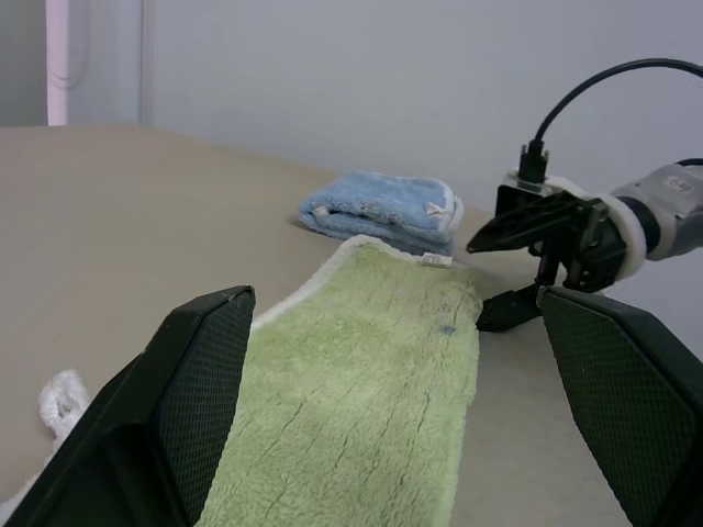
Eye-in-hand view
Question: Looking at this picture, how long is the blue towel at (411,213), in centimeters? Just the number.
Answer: 13.0

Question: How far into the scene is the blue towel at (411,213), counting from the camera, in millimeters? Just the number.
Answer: 365

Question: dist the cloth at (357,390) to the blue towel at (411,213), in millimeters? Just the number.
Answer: 198

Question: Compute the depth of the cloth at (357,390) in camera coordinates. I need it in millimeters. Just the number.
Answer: 202

